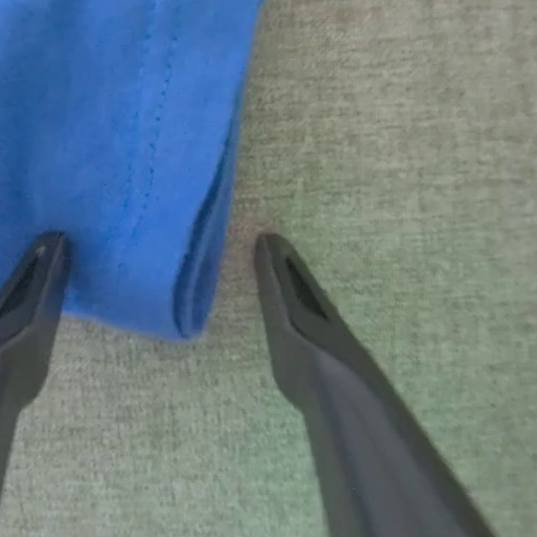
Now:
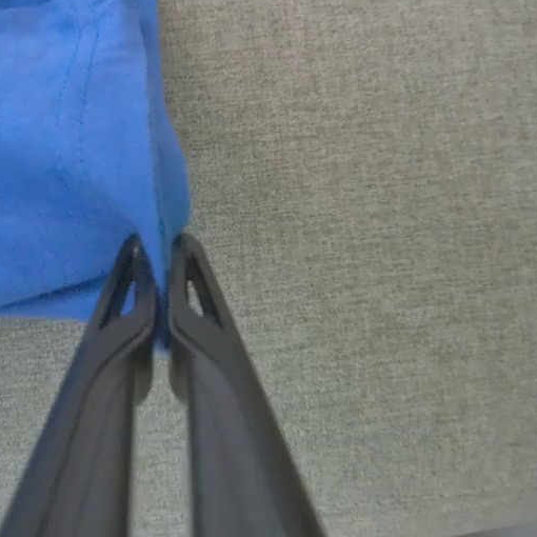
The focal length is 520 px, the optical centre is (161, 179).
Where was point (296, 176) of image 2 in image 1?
[485, 240]
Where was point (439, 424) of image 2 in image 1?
out of view
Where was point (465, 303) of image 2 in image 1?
out of view
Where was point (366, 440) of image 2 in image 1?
out of view
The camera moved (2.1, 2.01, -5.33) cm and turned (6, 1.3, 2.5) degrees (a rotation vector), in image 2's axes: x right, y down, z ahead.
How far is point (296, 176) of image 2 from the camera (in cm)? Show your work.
Match in image 1: (485, 240)
Lens distortion: small
With the camera's turn undone = (485, 240) rotated by (-6, -1.3, -2.5) degrees = (478, 281)
Parallax in x = 478 − 296 = 182 px
Pixels from centre = 478 − 161 = 317 px
Depth = (focal length × move right − pixels from centre × move ahead) / parallax = (520 × 2.1 − 317 × (-5.33)) / 182 = (1092 − (-1689.61)) / 182 = 2781.61 / 182 = 15.3 cm
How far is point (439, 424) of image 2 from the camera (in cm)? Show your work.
Match in image 1: out of view, so can't triangulate
Estimated depth ≈ 14.2 cm
